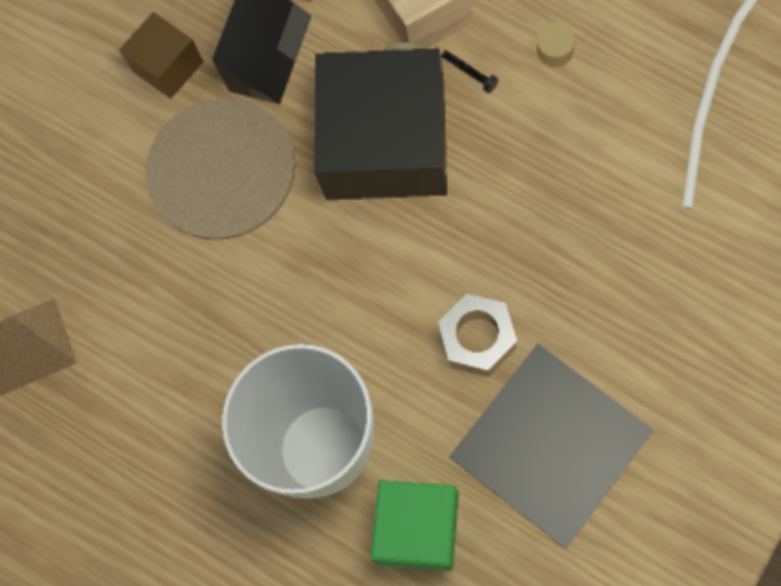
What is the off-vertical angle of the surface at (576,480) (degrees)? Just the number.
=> 90
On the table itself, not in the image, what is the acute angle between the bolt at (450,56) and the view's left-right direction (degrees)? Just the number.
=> 37
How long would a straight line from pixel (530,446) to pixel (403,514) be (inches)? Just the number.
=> 3
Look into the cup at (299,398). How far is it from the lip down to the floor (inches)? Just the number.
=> 4
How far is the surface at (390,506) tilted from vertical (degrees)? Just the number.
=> 90
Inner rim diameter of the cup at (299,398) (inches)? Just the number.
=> 3
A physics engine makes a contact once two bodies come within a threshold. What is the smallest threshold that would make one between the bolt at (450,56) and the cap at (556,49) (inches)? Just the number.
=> 1
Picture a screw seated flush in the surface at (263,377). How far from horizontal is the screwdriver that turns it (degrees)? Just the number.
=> 4
